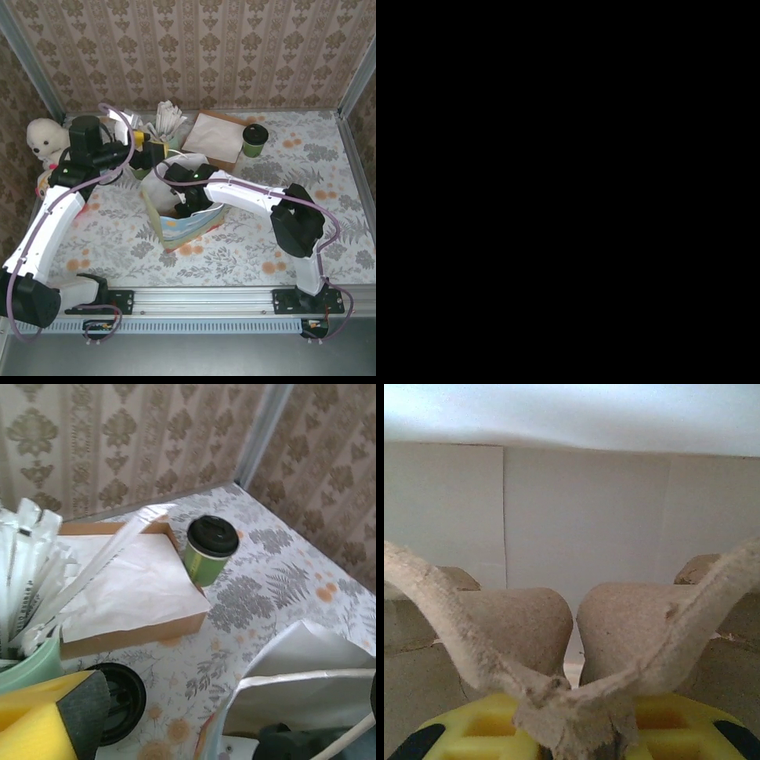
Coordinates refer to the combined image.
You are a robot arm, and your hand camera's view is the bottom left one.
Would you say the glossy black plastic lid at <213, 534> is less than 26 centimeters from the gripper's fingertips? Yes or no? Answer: No.
